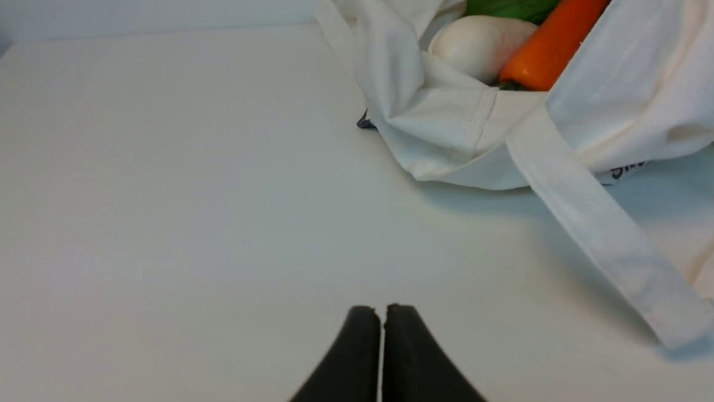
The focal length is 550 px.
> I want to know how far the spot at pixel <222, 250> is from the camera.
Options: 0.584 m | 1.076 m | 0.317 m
0.317 m
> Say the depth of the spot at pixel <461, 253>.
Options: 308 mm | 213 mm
308 mm
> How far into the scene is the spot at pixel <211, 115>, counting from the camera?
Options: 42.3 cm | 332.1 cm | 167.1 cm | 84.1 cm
42.3 cm
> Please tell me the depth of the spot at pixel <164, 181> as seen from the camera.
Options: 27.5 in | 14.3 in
14.3 in
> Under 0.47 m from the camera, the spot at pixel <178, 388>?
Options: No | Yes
Yes
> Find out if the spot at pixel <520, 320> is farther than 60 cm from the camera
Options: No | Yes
No
